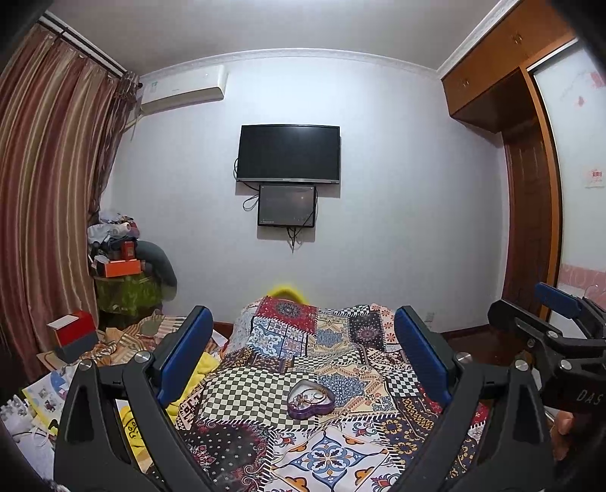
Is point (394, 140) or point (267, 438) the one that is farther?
point (394, 140)

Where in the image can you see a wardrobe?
[530, 226]

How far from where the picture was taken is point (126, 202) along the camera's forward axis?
1.632 metres

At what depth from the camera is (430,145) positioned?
1.611 meters

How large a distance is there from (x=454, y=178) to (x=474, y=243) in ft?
1.972

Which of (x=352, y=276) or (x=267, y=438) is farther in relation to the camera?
(x=352, y=276)

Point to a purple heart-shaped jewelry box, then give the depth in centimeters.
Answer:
[311, 401], 40.7 centimeters

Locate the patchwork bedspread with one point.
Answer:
[326,450]

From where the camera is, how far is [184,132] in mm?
1607

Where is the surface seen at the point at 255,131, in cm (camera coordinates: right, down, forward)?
(-34.9, -81.9, 154.0)

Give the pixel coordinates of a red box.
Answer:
[72,329]

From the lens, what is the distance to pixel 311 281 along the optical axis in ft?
5.561

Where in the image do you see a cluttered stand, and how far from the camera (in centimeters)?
[125,287], 121.8 centimeters

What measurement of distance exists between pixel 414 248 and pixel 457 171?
0.814 m

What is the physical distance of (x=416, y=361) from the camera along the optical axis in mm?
88

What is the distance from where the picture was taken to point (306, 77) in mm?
1575

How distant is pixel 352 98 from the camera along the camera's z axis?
5.213ft

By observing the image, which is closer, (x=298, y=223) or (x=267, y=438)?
(x=267, y=438)

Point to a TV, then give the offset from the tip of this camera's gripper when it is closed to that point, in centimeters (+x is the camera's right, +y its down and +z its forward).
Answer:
(289,153), offset (-10.1, -67.4, 142.1)

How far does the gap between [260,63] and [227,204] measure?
1.307m

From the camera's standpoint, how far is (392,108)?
1.593m

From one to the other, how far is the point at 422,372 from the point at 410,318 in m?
0.028

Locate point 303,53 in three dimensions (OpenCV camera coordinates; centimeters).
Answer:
(-0.1, -167.7, 154.9)
